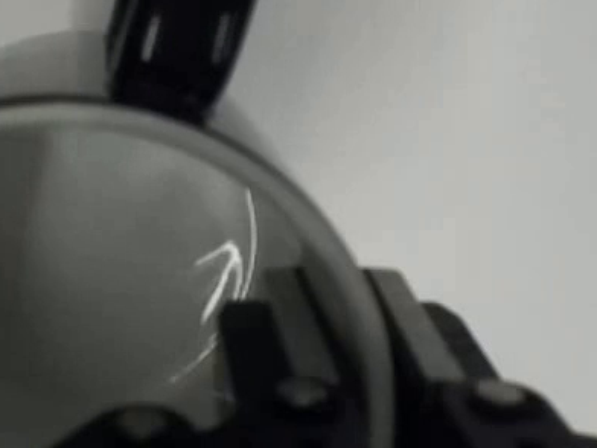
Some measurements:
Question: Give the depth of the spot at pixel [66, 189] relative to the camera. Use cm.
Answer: 22.6 centimeters

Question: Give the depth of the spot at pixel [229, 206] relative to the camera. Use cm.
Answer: 23.0 centimeters

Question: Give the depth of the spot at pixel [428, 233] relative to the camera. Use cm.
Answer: 33.0 centimeters

